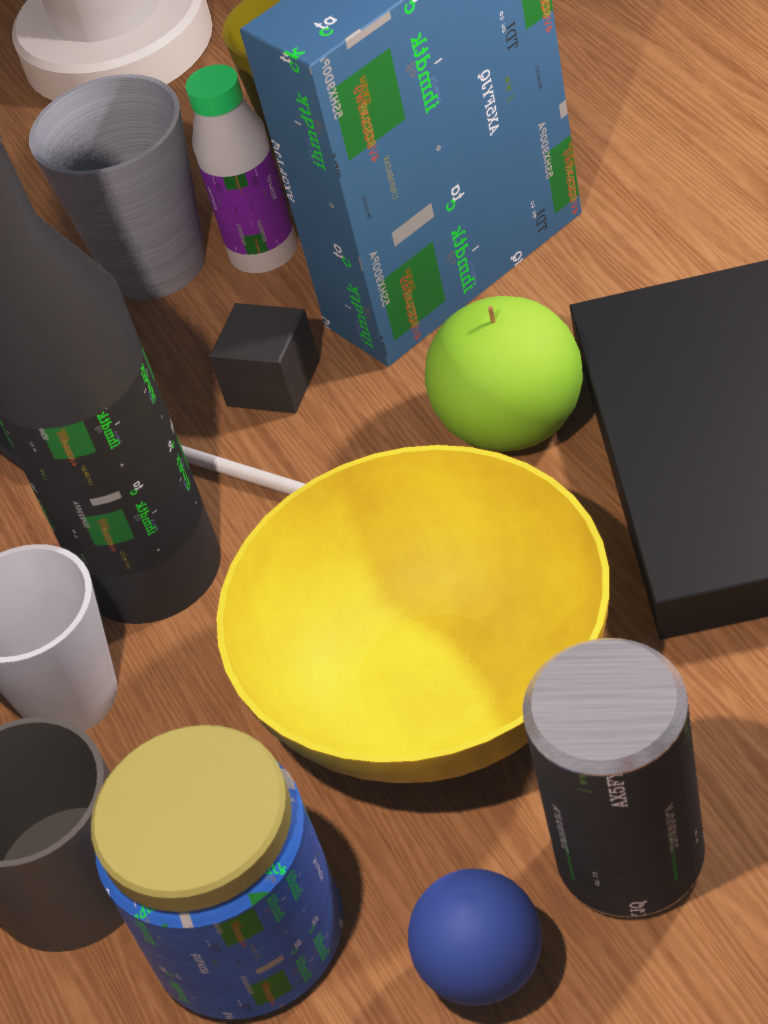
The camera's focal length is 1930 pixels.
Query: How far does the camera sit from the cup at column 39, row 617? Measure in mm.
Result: That's 967 mm.
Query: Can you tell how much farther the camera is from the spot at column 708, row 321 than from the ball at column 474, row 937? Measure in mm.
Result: About 235 mm.
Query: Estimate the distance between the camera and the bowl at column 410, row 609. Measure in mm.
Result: The bowl at column 410, row 609 sits about 965 mm away.
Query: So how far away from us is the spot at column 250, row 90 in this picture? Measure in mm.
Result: The depth is 1141 mm.
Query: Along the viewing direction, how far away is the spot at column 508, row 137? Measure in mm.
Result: The camera is 1060 mm from the spot at column 508, row 137.
